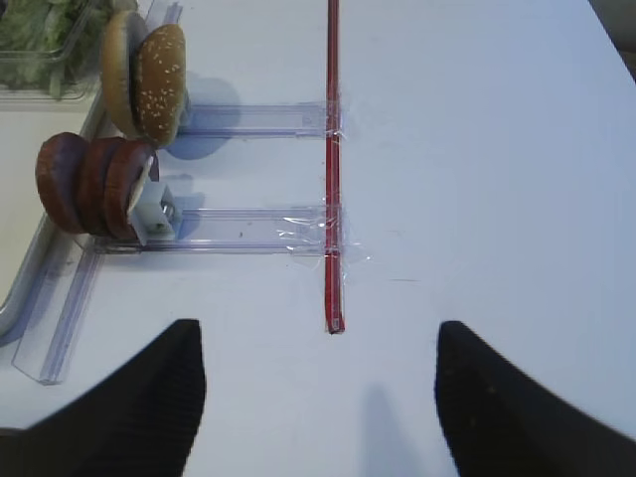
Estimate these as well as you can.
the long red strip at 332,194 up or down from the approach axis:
Down
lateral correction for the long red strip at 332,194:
Right
